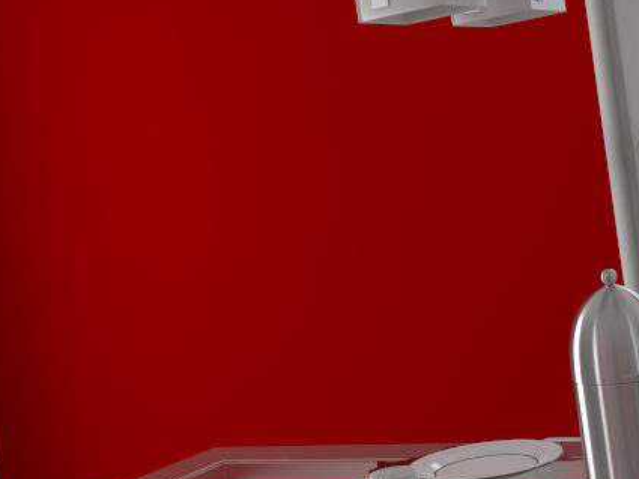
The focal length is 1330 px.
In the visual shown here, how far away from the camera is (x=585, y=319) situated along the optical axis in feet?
4.47

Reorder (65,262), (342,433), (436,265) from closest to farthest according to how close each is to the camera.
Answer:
(436,265) < (342,433) < (65,262)

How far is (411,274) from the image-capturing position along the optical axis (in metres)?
3.79

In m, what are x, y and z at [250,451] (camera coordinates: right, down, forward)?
(-0.11, 0.35, 2.19)

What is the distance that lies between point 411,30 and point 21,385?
201 centimetres

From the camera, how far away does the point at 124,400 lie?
4.49m

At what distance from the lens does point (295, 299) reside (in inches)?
159

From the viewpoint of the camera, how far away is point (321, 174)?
3927 mm

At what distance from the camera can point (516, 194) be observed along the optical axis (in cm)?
358

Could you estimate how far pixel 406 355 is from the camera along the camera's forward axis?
3.83m

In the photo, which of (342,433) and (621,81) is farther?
(342,433)

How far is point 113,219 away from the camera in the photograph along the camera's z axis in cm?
441

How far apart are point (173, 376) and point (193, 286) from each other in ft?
1.05

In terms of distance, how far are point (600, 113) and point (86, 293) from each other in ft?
6.37

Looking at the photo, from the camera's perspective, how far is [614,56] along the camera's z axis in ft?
11.5

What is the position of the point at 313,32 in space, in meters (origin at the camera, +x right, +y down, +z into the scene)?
(-0.02, -0.60, 3.88)

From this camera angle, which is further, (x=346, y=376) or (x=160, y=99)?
(x=160, y=99)

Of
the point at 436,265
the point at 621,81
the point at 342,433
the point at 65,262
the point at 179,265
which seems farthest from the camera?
the point at 65,262

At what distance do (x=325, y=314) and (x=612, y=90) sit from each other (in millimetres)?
1090

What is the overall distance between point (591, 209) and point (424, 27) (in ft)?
2.27

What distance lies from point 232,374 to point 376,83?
3.49 feet

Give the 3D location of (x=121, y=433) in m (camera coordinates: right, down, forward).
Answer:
(-0.67, 0.65, 4.51)
